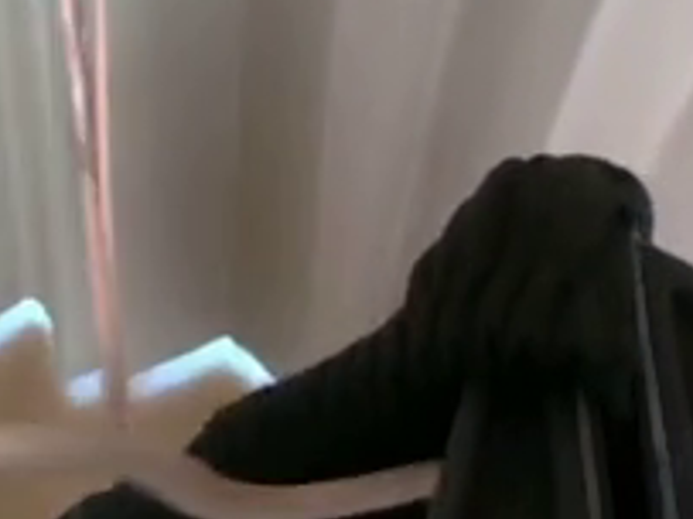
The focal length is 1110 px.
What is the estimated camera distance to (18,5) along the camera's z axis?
1.01 metres

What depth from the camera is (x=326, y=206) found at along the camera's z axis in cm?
113.0

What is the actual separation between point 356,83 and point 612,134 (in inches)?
9.18

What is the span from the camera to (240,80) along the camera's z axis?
3.501 ft

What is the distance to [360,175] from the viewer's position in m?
1.11

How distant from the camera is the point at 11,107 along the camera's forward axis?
3.811ft

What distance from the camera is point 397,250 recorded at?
3.973 feet

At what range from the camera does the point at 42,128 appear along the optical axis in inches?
42.42

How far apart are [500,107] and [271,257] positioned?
1.168ft

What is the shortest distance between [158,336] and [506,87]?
60.6cm

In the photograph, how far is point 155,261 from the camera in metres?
1.26

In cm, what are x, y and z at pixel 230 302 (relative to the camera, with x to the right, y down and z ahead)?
(-13.5, 5.4, 136.8)

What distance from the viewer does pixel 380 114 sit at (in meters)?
1.04

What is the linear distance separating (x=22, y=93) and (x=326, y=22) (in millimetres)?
352

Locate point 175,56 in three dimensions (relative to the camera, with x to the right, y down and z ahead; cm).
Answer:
(-14.7, -17.8, 102.5)

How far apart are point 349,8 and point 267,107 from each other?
0.578ft

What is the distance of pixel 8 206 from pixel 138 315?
18.5cm

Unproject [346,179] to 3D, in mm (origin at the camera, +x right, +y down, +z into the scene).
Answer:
(3, -77, 1107)
